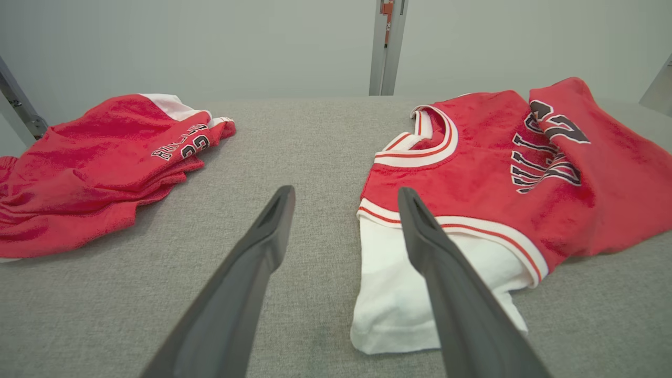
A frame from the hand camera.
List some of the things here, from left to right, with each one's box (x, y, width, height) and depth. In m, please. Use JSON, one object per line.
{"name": "red jersey", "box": [0, 94, 236, 166], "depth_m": 0.197}
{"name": "red jersey", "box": [358, 78, 314, 207], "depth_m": 0.208}

